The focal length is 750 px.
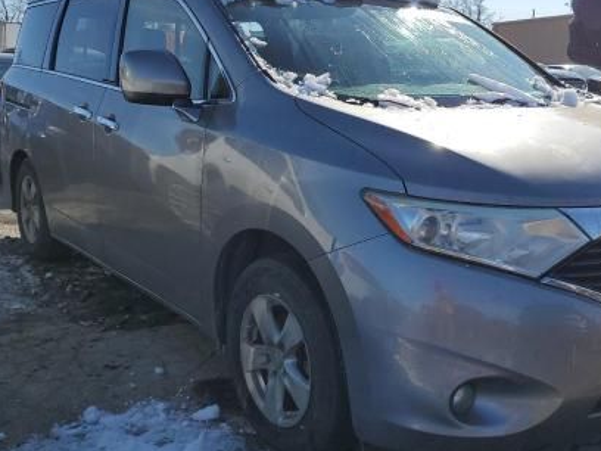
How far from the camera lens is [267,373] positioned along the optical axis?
2884 millimetres

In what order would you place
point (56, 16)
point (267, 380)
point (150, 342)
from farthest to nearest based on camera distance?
point (56, 16) > point (150, 342) > point (267, 380)

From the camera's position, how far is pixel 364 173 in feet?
7.80

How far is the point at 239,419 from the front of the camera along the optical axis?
124 inches

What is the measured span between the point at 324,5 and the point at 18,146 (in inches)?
113

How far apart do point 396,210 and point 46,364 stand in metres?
2.30

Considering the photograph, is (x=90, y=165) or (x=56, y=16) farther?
(x=56, y=16)

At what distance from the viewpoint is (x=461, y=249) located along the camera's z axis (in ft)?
7.25

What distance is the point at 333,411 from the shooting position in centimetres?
255

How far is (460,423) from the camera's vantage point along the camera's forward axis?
226 cm

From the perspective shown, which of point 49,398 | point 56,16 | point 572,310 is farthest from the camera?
point 56,16

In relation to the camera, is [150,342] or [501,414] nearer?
[501,414]

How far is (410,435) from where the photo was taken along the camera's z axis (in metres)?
2.32

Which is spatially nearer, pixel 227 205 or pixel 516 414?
pixel 516 414

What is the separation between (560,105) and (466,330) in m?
1.55

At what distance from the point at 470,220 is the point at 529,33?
1331 inches

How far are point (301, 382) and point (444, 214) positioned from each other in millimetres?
859

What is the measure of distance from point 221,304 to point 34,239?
2.87 metres

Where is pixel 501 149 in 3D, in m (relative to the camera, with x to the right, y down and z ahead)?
(0.65, -0.25, 2.40)

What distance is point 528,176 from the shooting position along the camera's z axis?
89.8 inches

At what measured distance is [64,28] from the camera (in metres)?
4.92

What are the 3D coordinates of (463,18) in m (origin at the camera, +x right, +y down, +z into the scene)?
(0.92, -1.18, 4.22)

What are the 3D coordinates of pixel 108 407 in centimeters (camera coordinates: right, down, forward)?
(-82, 78, 332)
